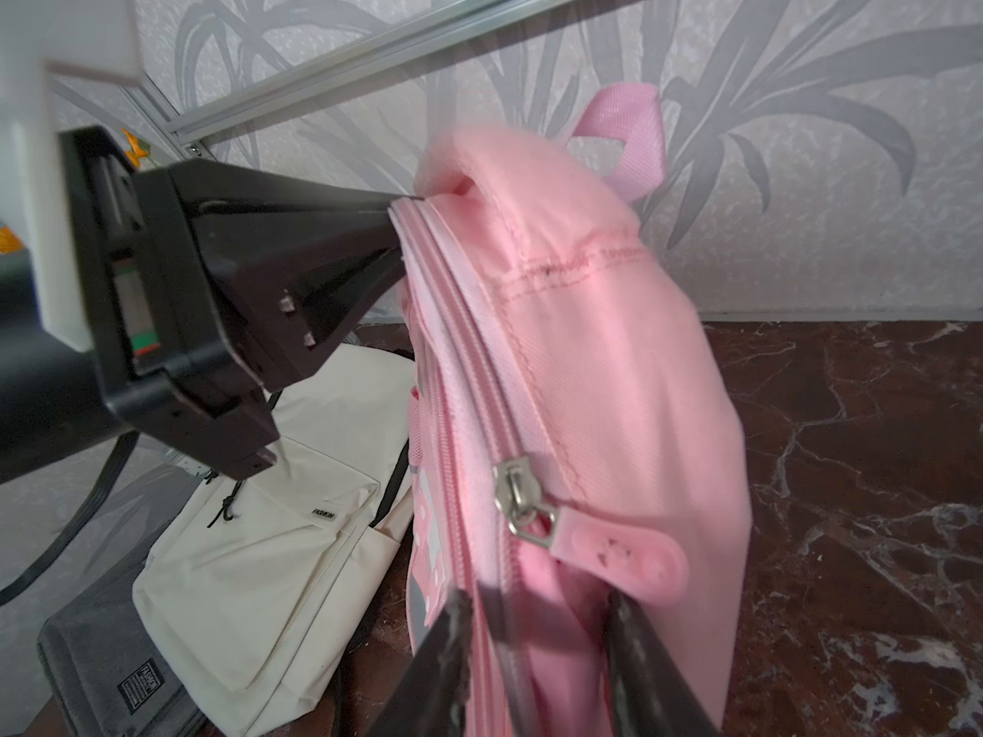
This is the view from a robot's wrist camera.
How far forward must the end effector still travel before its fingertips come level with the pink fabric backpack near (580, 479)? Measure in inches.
around 0.3 inches
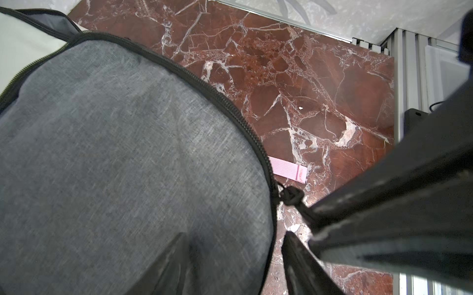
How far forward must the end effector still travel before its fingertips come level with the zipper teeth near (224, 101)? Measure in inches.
around 1.7 inches
